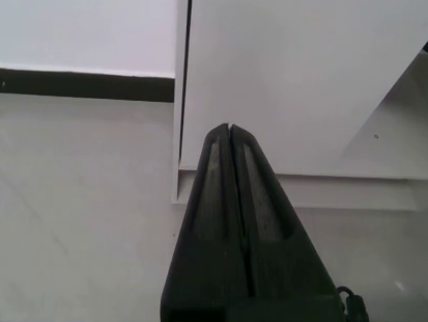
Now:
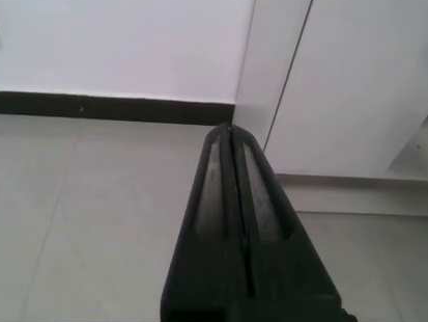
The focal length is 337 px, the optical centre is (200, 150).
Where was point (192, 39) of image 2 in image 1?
[114, 4]
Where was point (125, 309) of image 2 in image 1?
[27, 315]
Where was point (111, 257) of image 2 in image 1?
[19, 256]
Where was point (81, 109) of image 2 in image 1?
[1, 84]
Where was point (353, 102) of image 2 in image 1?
[276, 95]
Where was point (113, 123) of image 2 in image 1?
[41, 98]
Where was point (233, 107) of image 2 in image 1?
[173, 81]
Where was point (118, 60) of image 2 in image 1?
[31, 28]
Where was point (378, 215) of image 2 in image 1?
[329, 208]
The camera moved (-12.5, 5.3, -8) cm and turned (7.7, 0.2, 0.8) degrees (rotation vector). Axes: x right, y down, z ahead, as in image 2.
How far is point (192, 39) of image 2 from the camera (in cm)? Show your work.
Same point in image 1: (114, 4)
Lens distortion: small
Without the rotation = (114, 4) rotated by (-7.7, -0.2, -0.8) degrees = (115, 56)
Disparity in x = 115 - 192 = -77 px
Pixels from centre = 115 - 200 = -85 px
Depth = (focal length · move right - pixels from centre · move ahead) / disparity = (337 · (-12.5) - (-85) · (-8)) / (-77) = (-4212.5 - 680) / (-77) = -4892.5 / (-77) = 63.5 cm
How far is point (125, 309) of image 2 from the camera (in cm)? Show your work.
Same point in image 1: (27, 315)
Lens distortion: small
Without the rotation = (27, 315) rotated by (-7.7, -0.2, -0.8) degrees = (14, 379)
Disparity in x = 14 - 125 = -111 px
Pixels from centre = 14 - 200 = -186 px
Depth = (focal length · move right - pixels from centre · move ahead) / disparity = (337 · (-12.5) - (-186) · (-8)) / (-111) = (-4212.5 - 1488) / (-111) = -5700.5 / (-111) = 51.4 cm
